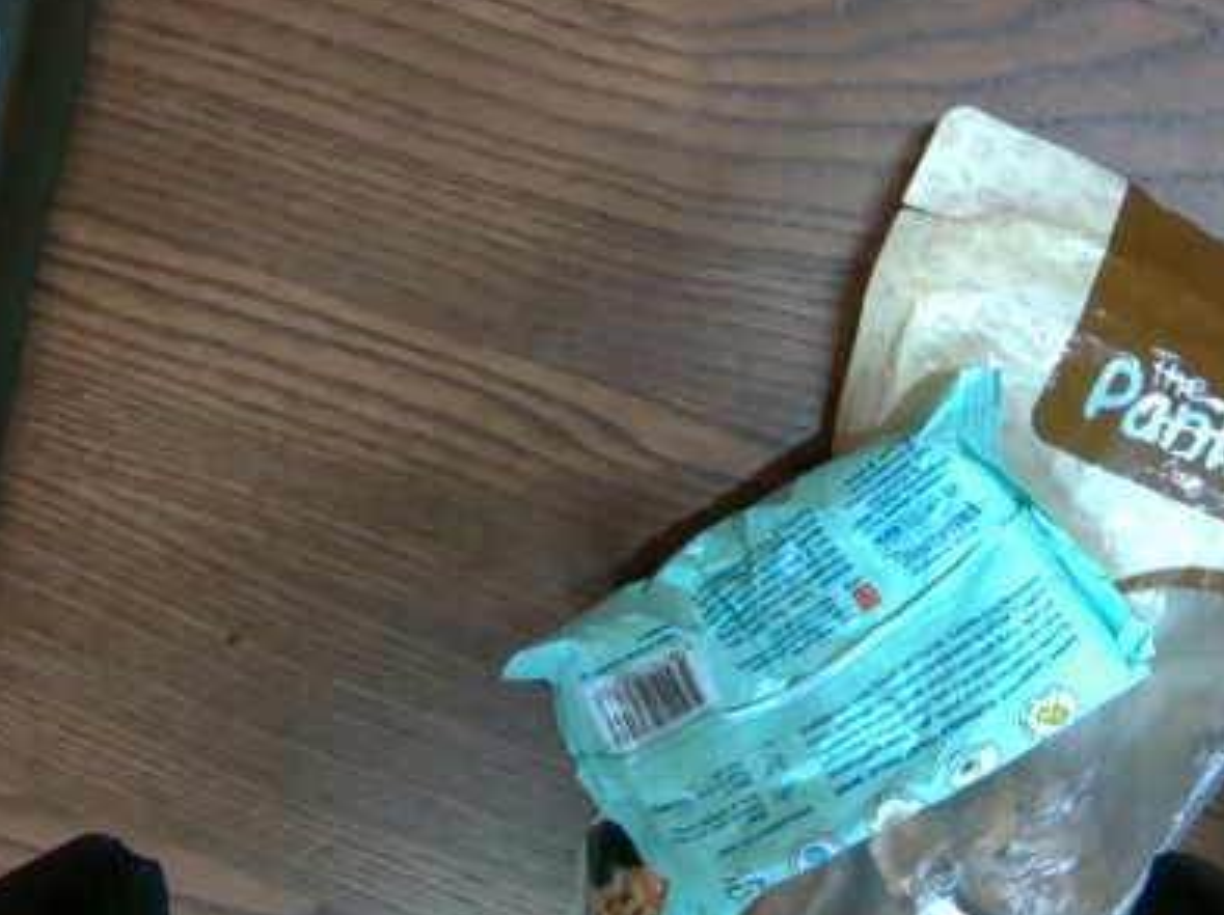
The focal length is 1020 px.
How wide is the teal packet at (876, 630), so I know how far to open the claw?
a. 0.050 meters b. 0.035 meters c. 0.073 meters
c
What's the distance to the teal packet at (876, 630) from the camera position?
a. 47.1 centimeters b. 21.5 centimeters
b
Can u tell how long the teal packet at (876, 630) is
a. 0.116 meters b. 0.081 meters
a
